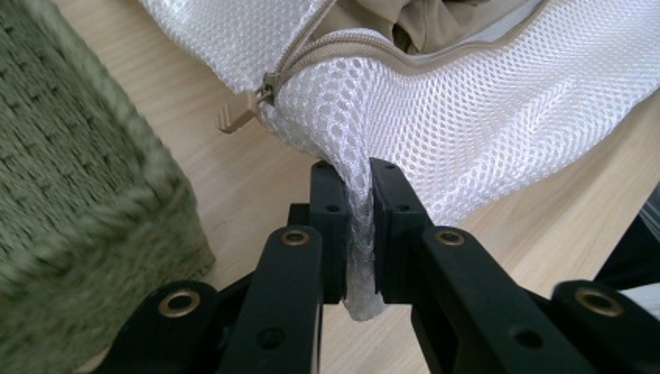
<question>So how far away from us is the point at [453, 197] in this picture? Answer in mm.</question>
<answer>From where the picture was taken, the point at [453, 197] is about 147 mm away.</answer>
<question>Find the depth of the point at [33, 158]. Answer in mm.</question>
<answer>In camera coordinates, the point at [33, 158] has a depth of 177 mm.</answer>
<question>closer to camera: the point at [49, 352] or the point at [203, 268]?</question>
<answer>In the comparison between the point at [49, 352] and the point at [203, 268], the closer to the camera is the point at [49, 352].</answer>
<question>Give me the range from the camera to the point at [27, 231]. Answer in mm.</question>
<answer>The z-distance from the camera to the point at [27, 231] is 166 mm.</answer>
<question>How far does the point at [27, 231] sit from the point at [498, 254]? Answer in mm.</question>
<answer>Measured in 3D, the distance from the point at [498, 254] to the point at [27, 231] is 265 mm.</answer>
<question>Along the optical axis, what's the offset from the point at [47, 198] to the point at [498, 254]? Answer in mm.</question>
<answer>The point at [498, 254] is farther from the camera than the point at [47, 198] by 45 mm.</answer>
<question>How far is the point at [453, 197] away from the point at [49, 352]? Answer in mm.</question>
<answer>The distance from the point at [453, 197] to the point at [49, 352] is 162 mm.</answer>
